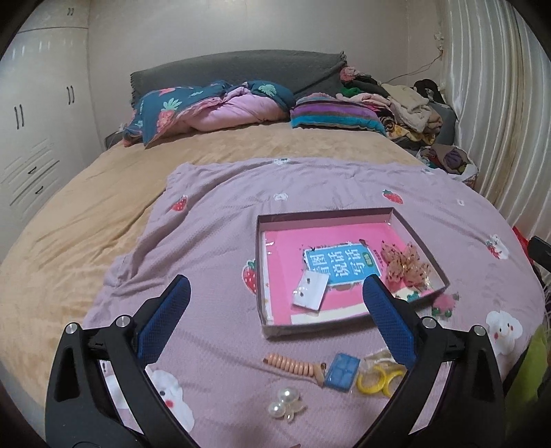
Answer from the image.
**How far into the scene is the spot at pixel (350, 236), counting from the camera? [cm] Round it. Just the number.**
41

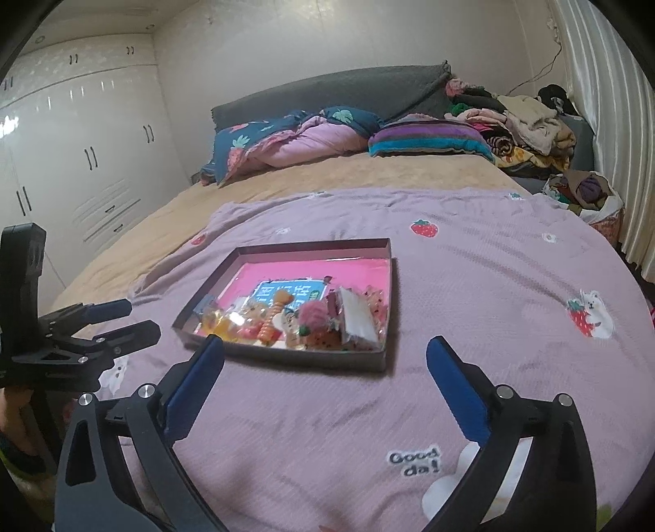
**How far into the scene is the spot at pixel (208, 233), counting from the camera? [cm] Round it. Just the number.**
63

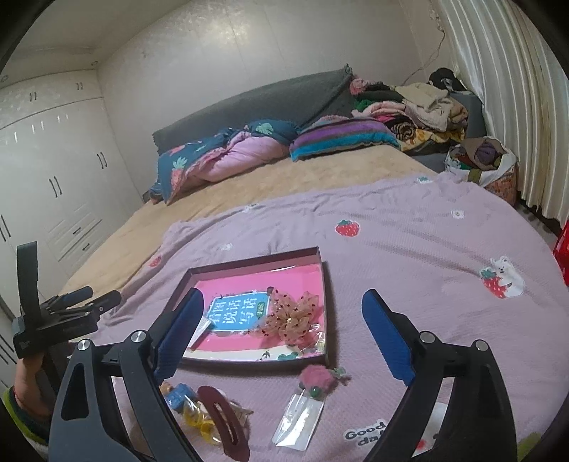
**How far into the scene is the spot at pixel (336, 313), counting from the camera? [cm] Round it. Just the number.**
31

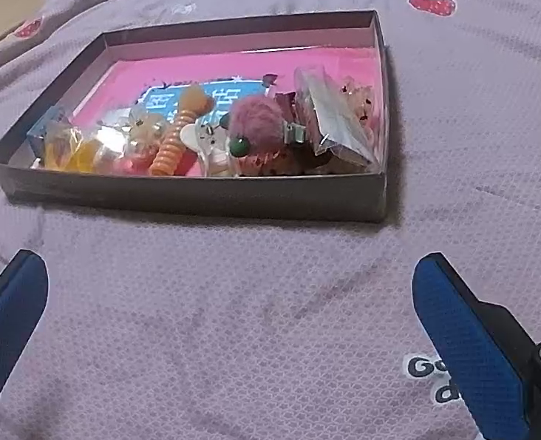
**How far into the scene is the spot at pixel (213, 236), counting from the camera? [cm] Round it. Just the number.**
28

